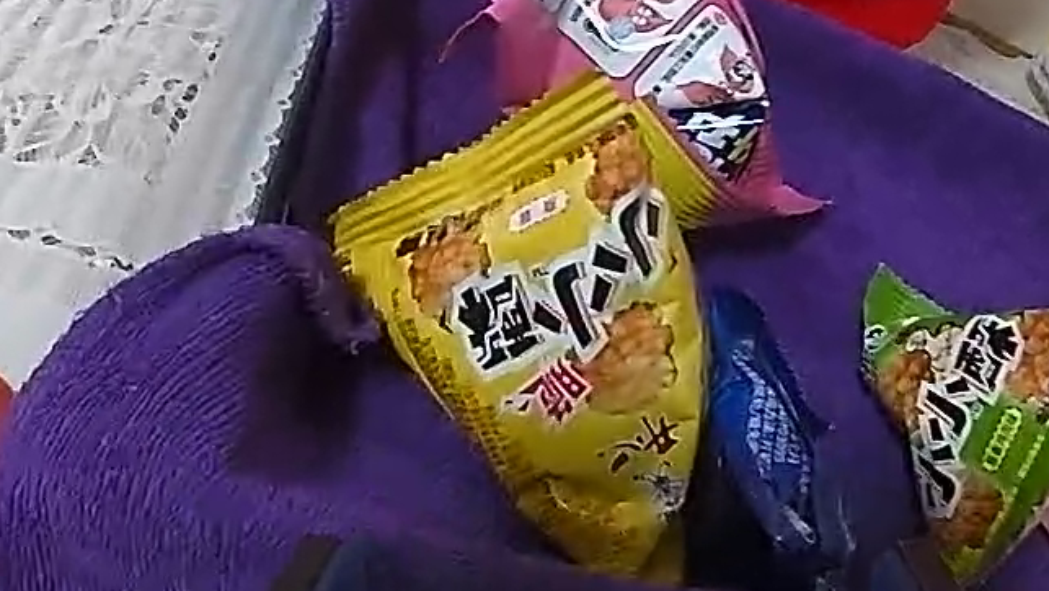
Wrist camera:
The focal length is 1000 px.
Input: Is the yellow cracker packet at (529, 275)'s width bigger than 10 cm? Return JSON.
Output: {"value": false}
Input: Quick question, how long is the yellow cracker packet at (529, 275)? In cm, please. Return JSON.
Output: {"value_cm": 7.2}
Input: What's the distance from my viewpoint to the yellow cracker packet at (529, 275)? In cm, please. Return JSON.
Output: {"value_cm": 15.7}
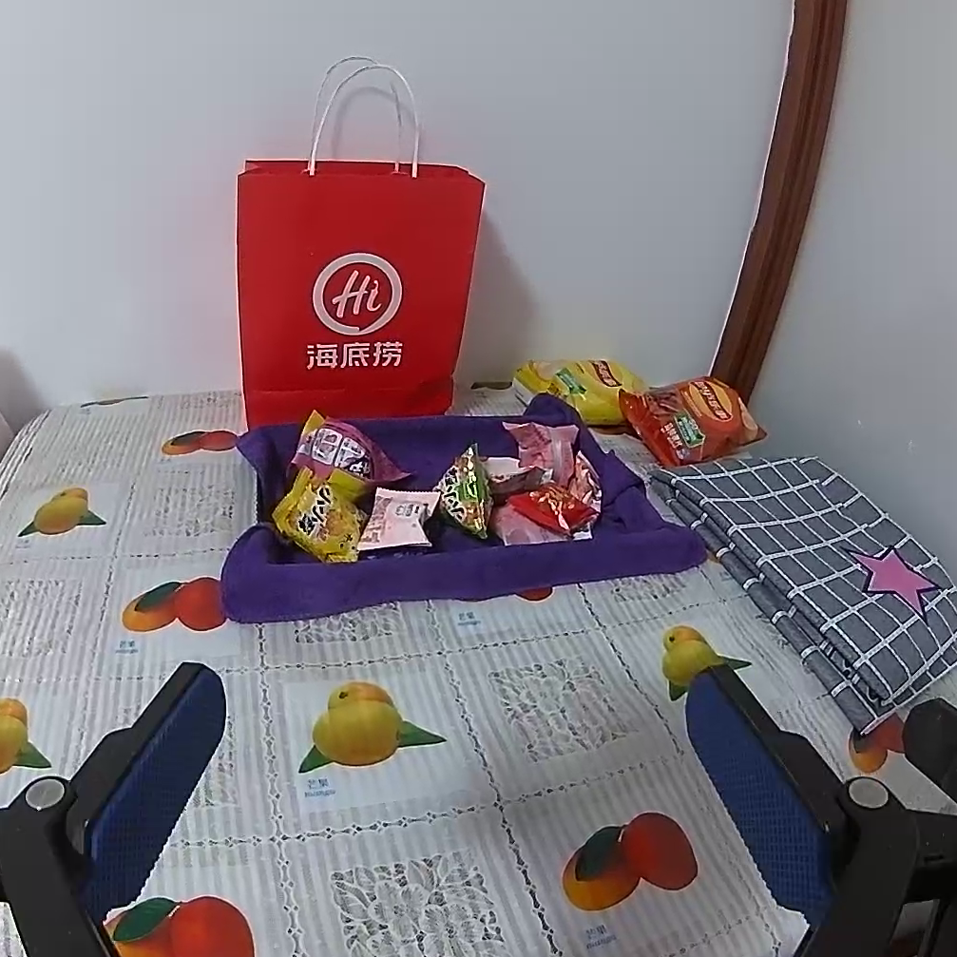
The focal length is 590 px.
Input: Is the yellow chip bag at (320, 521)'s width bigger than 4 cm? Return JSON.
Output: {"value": true}
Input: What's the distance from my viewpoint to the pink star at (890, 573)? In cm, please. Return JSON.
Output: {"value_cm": 46.7}
